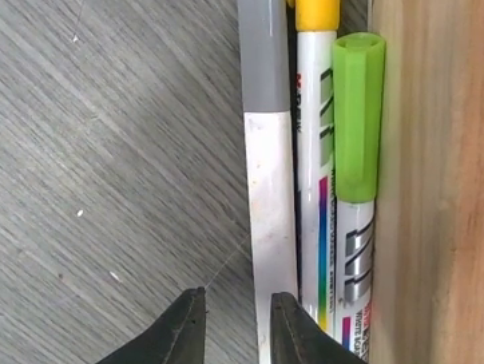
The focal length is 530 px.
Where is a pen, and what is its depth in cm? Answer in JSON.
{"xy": [265, 64], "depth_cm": 13.0}
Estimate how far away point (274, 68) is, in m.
0.130
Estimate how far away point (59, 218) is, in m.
0.149
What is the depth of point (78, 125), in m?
0.141
